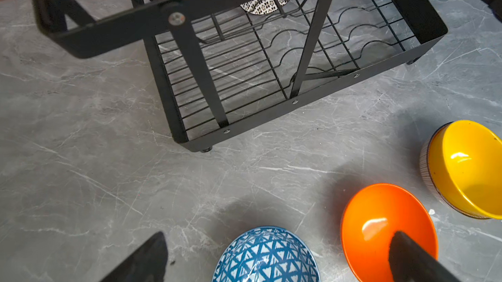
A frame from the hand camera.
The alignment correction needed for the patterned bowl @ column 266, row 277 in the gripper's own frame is 1.8 centimetres left and 20.9 centimetres down.
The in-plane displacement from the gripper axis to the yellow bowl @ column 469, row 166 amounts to 26.0 centimetres right and 11.5 centimetres down.
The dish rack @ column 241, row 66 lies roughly 31.4 centimetres from the fingertips.
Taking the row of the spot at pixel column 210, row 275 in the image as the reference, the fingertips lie above it.
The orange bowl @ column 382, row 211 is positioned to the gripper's right.
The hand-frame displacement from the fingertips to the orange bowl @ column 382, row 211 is 13.2 centimetres right, 15.2 centimetres down and 15.0 centimetres forward.
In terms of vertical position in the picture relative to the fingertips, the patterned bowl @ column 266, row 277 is further down.
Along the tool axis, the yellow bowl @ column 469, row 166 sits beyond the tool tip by 19.0 centimetres.
